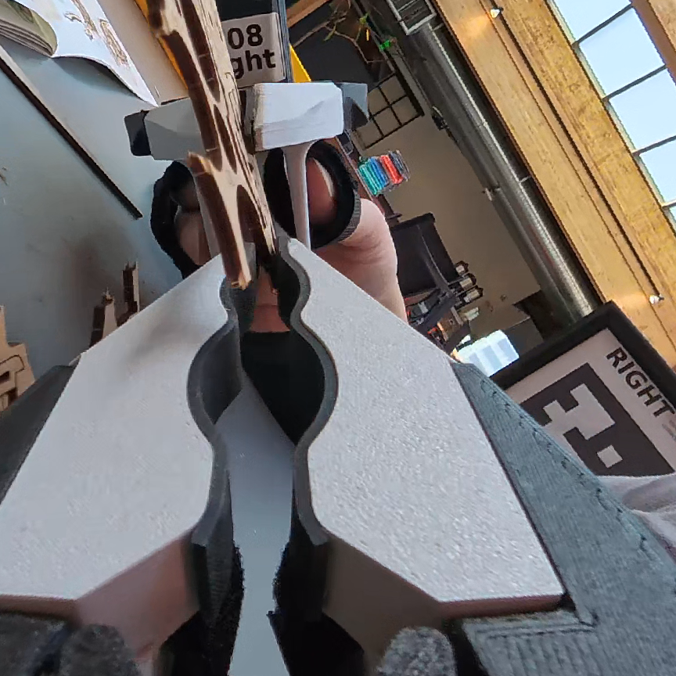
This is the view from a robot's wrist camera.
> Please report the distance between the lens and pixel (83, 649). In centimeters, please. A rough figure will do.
Approx. 6 centimeters
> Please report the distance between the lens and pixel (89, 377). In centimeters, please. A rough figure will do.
Approx. 9 centimeters
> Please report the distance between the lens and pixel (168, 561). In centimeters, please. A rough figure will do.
Approx. 7 centimeters
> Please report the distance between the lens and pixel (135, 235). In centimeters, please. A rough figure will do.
Approx. 28 centimeters
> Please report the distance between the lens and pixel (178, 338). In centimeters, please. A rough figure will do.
Approx. 10 centimeters
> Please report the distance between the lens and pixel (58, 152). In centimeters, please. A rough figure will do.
Approx. 25 centimeters
